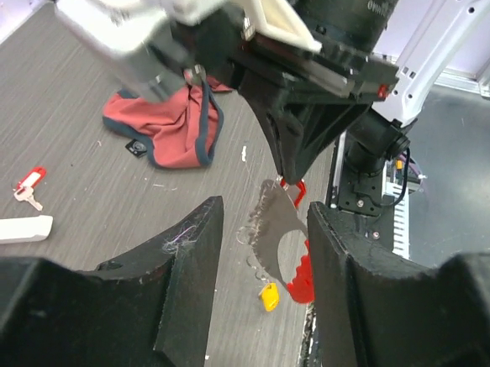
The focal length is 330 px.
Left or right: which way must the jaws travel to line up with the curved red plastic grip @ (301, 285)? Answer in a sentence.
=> In this image, the curved red plastic grip @ (301, 285) sits on the gripper's right.
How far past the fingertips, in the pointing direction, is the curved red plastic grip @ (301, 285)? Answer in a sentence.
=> Along where the gripper points, the separation between its tips and the curved red plastic grip @ (301, 285) is 19 mm.
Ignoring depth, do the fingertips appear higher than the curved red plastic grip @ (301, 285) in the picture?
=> Yes.
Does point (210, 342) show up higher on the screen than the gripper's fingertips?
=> No.
